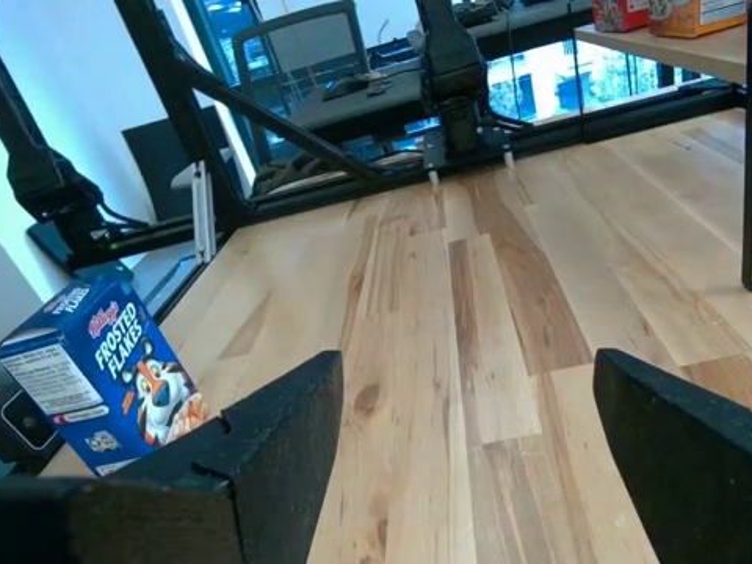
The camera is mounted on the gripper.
Horizontally, the blue cereal box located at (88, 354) is offset from the gripper to the left.
Depth-wise, along the approach, the blue cereal box lies in front of the fingers by fifteen centimetres.
